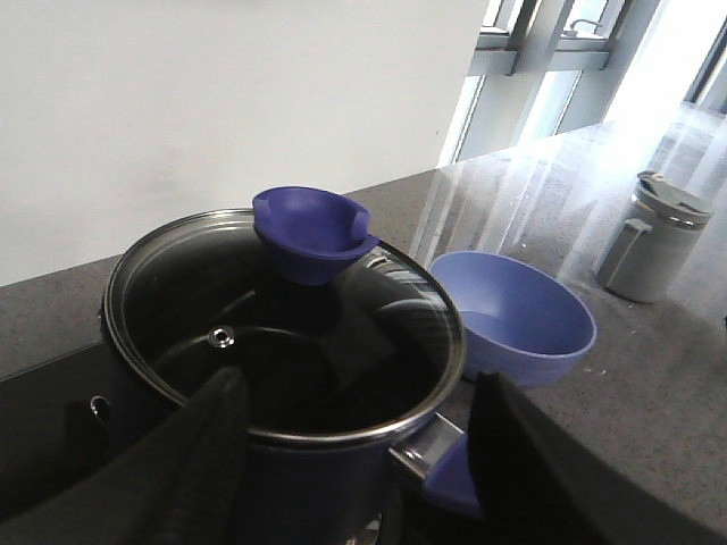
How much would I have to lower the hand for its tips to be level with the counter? 226 millimeters
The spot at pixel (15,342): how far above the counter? 0 millimeters
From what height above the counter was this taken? 312 millimeters
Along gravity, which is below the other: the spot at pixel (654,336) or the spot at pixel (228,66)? the spot at pixel (654,336)
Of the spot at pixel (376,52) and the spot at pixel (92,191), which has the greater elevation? the spot at pixel (376,52)
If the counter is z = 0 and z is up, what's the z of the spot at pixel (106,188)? 70 millimeters
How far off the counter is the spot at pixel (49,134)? 122 millimeters
